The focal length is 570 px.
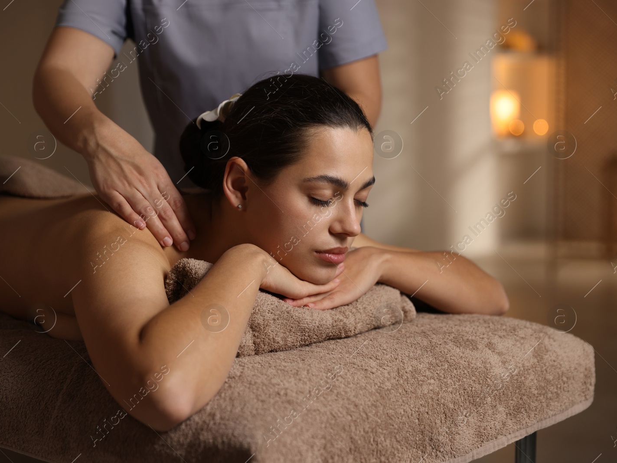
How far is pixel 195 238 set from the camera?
108 cm

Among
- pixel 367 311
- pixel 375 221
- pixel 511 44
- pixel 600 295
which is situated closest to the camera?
pixel 367 311

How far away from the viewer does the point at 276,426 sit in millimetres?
593

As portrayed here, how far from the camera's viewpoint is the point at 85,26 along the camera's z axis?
1.25 meters

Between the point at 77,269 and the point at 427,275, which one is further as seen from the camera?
the point at 427,275

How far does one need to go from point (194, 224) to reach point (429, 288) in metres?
0.46

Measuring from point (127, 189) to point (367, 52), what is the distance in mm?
736

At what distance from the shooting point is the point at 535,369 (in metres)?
0.89

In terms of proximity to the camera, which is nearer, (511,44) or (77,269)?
(77,269)

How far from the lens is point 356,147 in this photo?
0.96 m

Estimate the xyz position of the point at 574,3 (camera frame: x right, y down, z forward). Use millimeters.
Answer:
(2337, -2002, 5079)

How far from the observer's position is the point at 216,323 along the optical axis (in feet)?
2.26

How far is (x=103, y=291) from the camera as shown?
28.6 inches

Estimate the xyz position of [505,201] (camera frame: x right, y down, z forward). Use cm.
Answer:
(195, -29, 570)

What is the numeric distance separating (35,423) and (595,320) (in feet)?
8.98

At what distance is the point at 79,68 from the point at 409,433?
0.99 metres

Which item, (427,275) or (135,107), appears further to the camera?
(135,107)

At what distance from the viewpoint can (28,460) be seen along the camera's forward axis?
4.72ft

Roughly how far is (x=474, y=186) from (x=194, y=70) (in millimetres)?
3949

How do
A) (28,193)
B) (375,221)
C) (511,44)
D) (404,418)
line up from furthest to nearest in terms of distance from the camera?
(511,44) > (375,221) > (28,193) > (404,418)

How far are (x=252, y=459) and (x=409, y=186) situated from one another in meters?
4.06

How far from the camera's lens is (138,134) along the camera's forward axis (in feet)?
8.11

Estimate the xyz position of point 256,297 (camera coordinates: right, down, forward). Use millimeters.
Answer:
(-73, 91, 795)
